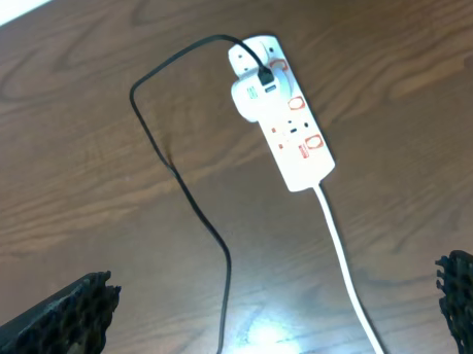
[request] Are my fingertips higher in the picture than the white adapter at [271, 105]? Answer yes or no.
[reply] No.
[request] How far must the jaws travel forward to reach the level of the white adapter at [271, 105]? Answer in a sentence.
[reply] The approach depth from the fingertips to the white adapter at [271, 105] is about 0.317 m.
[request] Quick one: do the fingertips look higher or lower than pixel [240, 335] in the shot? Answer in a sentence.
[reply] In the shot, the fingertips appear higher than pixel [240, 335].
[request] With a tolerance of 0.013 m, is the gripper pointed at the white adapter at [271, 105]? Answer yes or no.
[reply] No.
